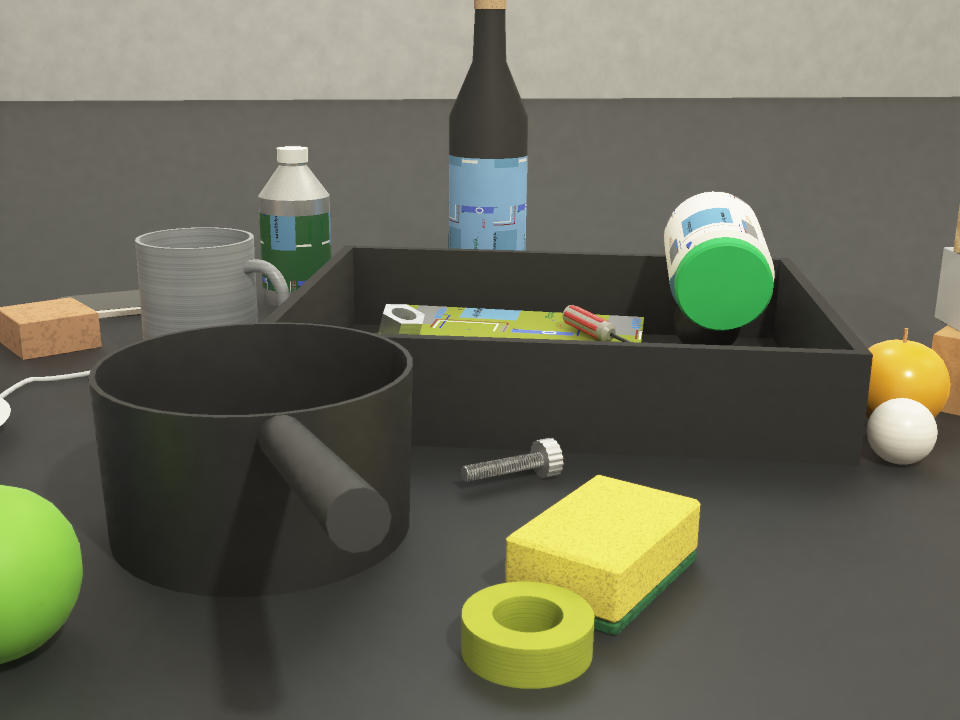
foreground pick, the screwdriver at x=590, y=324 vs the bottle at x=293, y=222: The screwdriver
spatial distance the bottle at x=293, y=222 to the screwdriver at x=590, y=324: 34 cm
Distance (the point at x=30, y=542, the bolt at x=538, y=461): 31 cm
